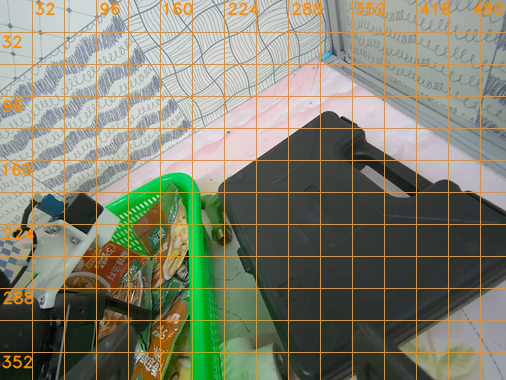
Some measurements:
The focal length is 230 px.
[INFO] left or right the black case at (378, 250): right
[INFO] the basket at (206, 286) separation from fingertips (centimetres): 11
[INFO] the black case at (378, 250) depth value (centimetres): 18
